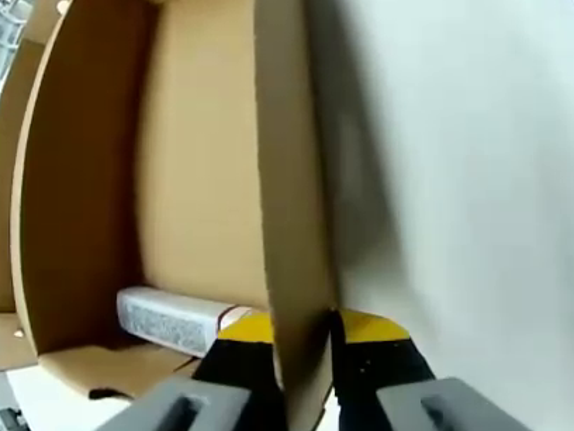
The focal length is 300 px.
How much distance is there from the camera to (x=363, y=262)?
0.144 m

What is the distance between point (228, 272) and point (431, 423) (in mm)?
136

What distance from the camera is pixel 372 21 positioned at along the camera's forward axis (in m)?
0.147

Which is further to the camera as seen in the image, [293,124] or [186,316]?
[186,316]

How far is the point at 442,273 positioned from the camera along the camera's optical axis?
0.425ft

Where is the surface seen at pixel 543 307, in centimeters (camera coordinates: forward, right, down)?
(10.7, 13.2, 5.4)

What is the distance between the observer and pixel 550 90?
0.107 m

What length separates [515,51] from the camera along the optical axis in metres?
0.114

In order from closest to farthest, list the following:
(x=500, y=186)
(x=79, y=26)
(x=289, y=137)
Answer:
(x=289, y=137) → (x=500, y=186) → (x=79, y=26)

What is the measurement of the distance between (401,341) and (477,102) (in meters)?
0.125

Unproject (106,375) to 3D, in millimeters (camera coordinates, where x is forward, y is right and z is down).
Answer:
(109, -87, 79)

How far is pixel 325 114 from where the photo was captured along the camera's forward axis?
0.508 ft

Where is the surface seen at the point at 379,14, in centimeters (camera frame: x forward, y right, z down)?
(14.5, 5.6, -12.1)

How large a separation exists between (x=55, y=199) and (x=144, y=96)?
0.350ft

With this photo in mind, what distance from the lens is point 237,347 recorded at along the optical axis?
0.084 meters

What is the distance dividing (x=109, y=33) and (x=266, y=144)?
0.662 ft

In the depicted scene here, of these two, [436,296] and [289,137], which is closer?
[289,137]

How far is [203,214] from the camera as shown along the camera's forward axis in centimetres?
17.5

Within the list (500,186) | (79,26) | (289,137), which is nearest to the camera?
(289,137)

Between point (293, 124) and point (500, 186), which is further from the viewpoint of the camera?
point (500, 186)

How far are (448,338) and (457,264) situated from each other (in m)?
0.039

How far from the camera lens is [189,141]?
18.2 centimetres

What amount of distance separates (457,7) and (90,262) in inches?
11.24
